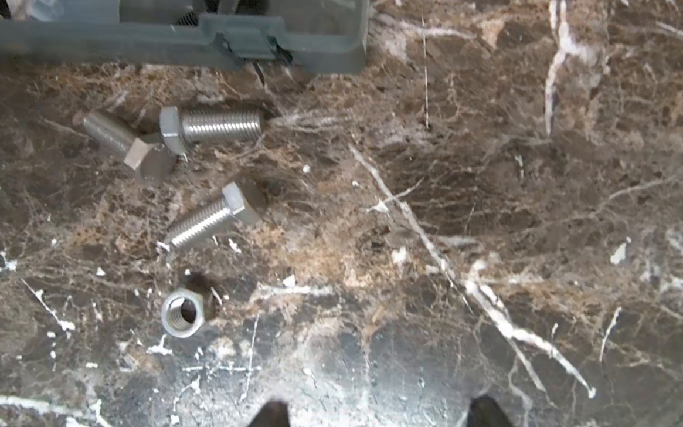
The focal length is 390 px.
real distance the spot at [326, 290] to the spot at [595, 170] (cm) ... 15.5
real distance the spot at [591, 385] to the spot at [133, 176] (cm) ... 27.1
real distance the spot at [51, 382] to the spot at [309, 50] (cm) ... 22.7
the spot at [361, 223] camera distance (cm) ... 21.7
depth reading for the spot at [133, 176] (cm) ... 24.0
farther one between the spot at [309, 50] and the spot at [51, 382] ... spot at [51, 382]
